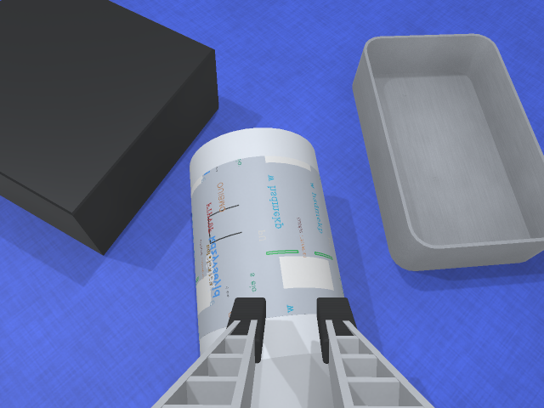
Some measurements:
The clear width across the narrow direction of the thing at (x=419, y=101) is 0.080 meters.
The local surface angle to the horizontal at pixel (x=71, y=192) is 0 deg.
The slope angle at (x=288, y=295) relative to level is 7 deg.
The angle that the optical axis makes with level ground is 63 deg.
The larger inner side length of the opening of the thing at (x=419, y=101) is 0.134 meters.
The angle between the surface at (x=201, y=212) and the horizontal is 57 deg.
